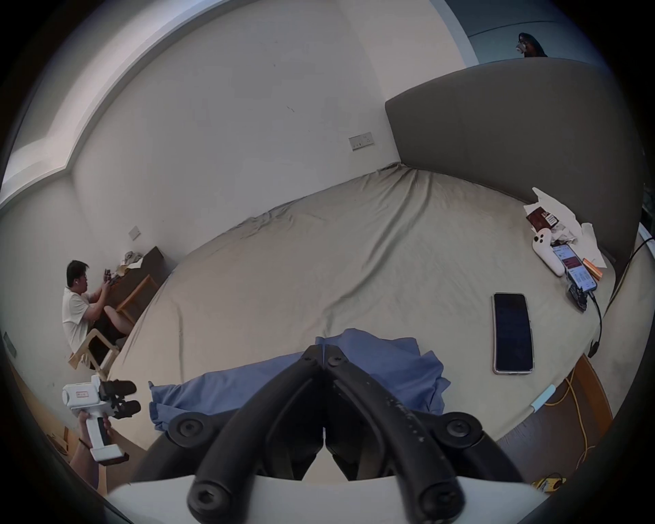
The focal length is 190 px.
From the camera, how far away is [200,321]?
54.6cm

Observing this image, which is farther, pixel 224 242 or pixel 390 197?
pixel 224 242

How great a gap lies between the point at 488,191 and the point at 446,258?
478 millimetres

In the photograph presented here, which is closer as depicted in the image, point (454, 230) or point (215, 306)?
point (454, 230)

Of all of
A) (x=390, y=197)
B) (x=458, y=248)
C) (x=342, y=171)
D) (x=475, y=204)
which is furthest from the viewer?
(x=342, y=171)

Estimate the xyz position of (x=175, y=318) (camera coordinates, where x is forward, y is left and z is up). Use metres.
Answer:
(0.616, 0.626, -0.231)

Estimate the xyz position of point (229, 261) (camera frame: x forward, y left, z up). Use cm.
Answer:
(87.6, 48.3, 0.6)

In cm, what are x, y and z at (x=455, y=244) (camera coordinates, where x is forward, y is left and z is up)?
(42.9, -32.8, 4.8)

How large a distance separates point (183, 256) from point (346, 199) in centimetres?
155.0

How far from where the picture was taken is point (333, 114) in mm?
1097

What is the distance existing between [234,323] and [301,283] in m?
0.220

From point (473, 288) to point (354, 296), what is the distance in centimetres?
25.6

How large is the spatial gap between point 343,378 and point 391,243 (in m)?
0.499

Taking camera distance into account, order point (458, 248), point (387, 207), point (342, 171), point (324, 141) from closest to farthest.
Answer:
point (458, 248), point (387, 207), point (324, 141), point (342, 171)

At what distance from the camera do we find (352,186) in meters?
1.159

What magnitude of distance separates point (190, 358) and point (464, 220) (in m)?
0.901

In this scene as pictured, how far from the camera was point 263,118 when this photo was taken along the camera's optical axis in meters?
1.047

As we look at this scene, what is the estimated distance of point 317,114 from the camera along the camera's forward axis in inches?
42.64

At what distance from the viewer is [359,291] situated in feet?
1.403

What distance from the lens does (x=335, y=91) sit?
3.283 feet

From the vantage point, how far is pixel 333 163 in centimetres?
128.3

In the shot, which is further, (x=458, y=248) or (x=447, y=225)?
(x=447, y=225)

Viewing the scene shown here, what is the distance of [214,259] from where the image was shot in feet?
3.254
